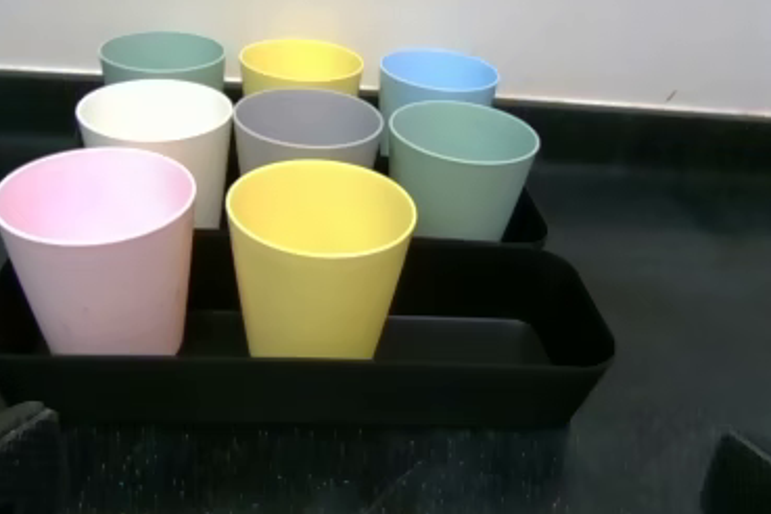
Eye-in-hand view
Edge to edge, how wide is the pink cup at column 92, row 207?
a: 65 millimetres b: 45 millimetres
a
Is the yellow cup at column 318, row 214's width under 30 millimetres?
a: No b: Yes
a
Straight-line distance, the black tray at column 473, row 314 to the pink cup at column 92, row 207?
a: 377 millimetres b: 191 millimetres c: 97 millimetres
b
